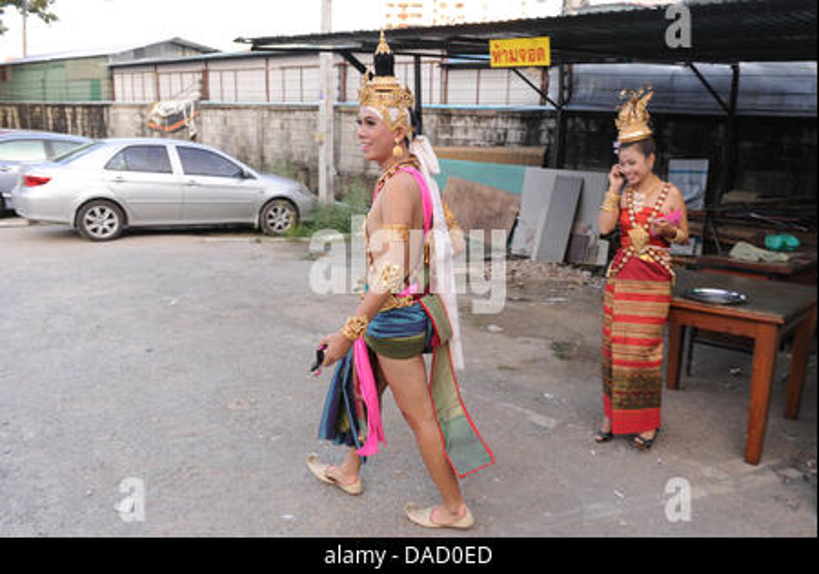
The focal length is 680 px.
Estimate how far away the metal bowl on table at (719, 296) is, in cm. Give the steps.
Edges: (684, 293), (747, 299)
True size ≈ 34.2 cm
Size in the image = √((747 − 684)² + (299 − 293)²) = 63 px
Distance from the camera = focal length × true size ÷ size in the image = 680 × 34.2 ÷ 63 = 369.1 cm
